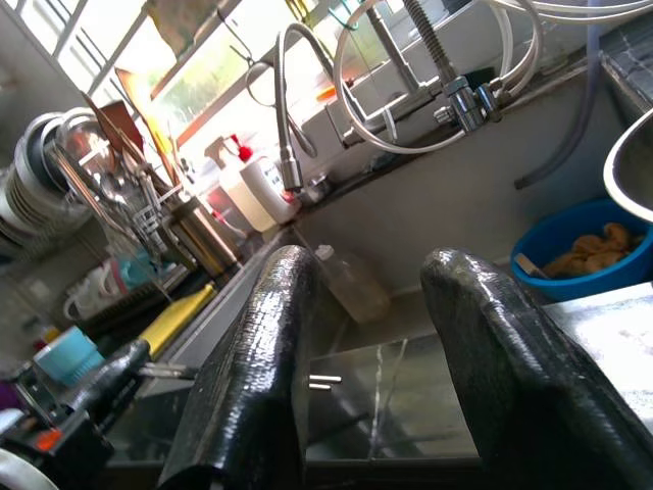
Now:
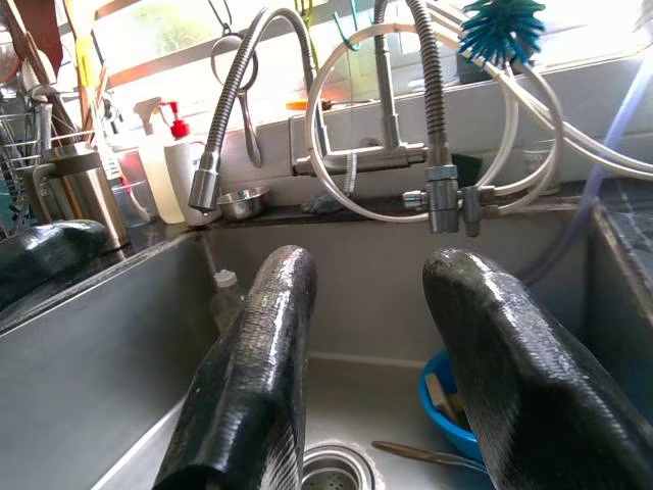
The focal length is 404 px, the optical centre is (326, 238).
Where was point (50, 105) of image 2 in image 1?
[149, 177]
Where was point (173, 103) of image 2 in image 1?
[233, 135]
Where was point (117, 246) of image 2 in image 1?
[235, 260]
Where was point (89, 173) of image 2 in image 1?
[195, 212]
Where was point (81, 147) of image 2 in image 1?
[183, 196]
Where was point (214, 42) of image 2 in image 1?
[245, 75]
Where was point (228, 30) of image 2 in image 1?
[251, 61]
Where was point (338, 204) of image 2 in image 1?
[389, 155]
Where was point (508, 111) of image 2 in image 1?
[499, 18]
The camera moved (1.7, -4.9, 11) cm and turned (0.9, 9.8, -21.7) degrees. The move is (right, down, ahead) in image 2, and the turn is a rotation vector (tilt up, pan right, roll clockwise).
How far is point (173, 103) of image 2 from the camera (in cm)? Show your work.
Match in image 1: (233, 135)
Lens distortion: small
With the camera's turn undone = (233, 135) rotated by (-0.9, -9.8, 21.7) degrees = (206, 96)
Shift in x = 206 − 173 = 33 px
Pixels from centre = 206 − 326 = -120 px
Depth = (focal length × move right − pixels from centre × move ahead) / shift = (404 × 1.7 − (-120) × 11) / 33 = (686.8 − (-1320)) / 33 = 2006.8 / 33 = 60.8 cm
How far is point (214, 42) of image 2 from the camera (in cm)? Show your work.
Match in image 1: (245, 75)
Lens distortion: small
With the camera's turn undone = (245, 75) rotated by (-0.9, -9.8, 21.7) degrees = (241, 44)
Shift in x = 241 − 214 = 27 px
Pixels from centre = 241 − 326 = -85 px
Depth = (focal length × move right − pixels from centre × move ahead) / shift = (404 × 1.7 − (-85) × 11) / 27 = (686.8 − (-935)) / 27 = 1621.8 / 27 = 60.1 cm
